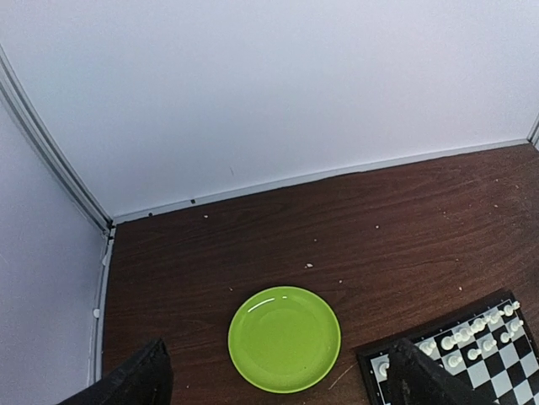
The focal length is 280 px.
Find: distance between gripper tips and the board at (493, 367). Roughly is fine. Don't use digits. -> thirty-nine centimetres
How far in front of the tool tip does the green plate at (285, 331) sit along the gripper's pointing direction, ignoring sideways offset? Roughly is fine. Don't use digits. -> twenty centimetres
